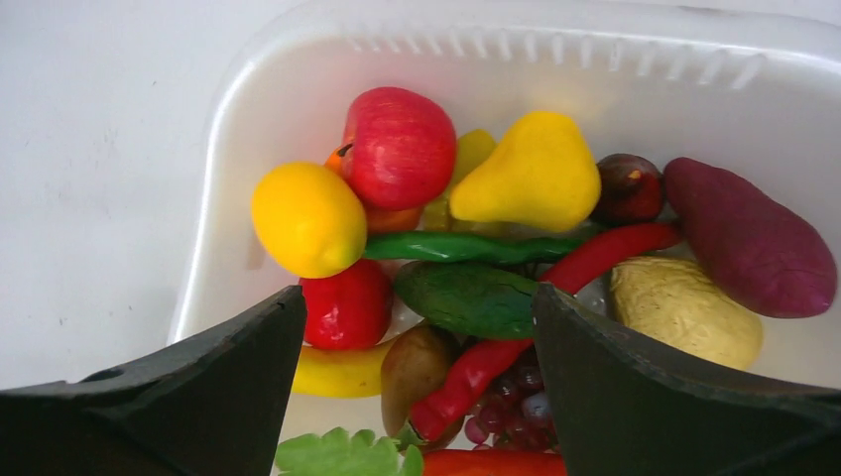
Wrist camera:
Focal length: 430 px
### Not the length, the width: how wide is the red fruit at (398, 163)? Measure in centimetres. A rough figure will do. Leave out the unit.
7

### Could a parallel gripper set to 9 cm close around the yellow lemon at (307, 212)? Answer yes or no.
Yes.

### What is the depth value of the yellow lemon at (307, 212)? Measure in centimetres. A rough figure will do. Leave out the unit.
24

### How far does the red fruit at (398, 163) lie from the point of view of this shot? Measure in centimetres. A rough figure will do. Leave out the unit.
25

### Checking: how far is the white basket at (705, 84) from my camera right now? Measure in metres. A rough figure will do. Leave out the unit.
0.18

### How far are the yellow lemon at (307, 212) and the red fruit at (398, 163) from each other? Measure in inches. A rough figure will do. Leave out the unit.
2

